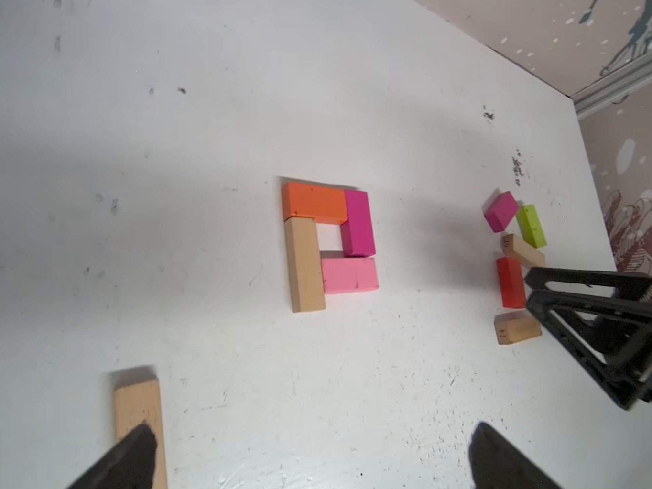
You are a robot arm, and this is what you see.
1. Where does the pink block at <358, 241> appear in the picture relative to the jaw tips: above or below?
Above
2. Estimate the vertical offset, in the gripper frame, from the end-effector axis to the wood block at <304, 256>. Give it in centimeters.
Down: 4 centimeters
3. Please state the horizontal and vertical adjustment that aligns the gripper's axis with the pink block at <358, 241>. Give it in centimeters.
Right: 5 centimeters, down: 4 centimeters
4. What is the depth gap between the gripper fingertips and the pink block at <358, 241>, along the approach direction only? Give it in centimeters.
Around 21 centimeters
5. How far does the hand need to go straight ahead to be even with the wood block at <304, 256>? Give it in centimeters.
Around 18 centimeters
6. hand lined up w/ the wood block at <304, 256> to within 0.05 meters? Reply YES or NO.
YES
